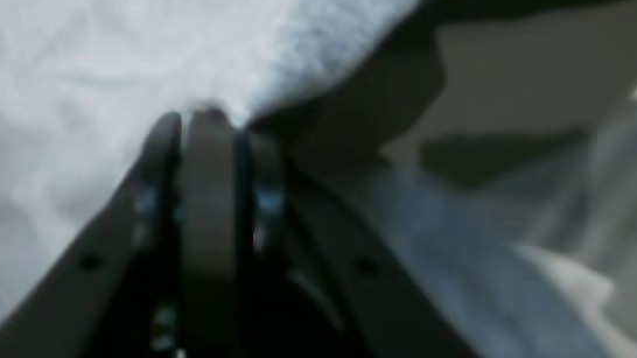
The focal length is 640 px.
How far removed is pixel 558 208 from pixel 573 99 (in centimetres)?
3.0

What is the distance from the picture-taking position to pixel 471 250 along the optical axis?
0.604 feet

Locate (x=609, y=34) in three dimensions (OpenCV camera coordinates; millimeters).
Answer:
(66, -33, 161)

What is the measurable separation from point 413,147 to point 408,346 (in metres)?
0.12

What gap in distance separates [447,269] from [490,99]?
0.158ft

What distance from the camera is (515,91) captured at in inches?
7.06

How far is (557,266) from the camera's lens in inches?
7.52

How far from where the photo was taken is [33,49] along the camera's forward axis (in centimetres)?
32.1

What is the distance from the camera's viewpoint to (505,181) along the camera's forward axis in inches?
7.50

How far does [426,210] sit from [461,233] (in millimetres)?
11

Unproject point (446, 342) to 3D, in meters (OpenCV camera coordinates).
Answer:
(0.014, 0.018, 0.072)

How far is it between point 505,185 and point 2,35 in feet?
0.93

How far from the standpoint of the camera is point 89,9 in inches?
11.01

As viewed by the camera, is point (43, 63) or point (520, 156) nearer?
point (520, 156)

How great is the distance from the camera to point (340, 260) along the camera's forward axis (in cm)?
8.3

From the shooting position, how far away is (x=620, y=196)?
0.17 metres

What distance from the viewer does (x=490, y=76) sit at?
182mm

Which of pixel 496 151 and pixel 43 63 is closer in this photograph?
pixel 496 151

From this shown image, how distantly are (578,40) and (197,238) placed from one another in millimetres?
117

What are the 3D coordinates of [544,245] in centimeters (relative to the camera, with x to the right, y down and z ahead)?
(6.3, 1.9, 19.2)
